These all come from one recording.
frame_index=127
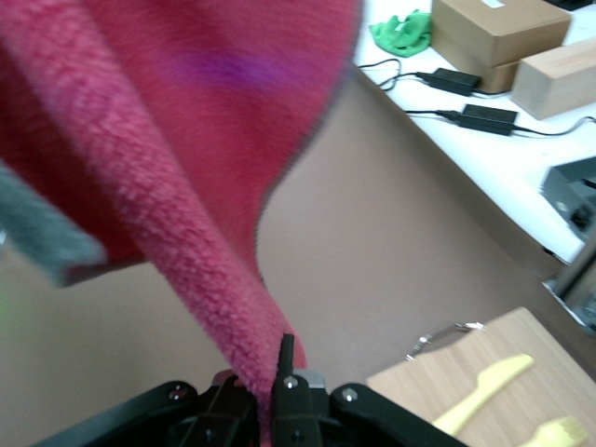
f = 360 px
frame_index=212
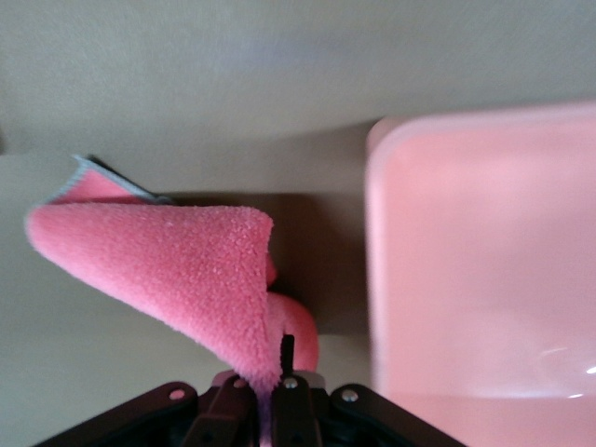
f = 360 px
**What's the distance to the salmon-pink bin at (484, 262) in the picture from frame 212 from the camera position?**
8 inches

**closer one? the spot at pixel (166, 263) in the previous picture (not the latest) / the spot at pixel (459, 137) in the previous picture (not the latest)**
the spot at pixel (166, 263) in the previous picture (not the latest)

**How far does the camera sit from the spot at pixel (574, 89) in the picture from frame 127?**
27 inches

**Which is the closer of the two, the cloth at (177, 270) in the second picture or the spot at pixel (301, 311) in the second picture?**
the cloth at (177, 270) in the second picture

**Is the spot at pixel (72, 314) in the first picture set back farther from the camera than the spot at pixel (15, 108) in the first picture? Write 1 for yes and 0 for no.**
1

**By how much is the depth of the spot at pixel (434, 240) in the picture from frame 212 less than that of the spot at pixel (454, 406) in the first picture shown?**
8 inches

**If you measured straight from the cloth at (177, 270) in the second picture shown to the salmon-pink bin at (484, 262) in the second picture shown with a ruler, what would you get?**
7 inches

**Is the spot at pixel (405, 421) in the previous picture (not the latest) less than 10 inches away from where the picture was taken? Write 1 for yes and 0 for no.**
1

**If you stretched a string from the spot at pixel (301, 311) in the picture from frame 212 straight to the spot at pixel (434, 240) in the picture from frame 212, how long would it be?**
4 inches

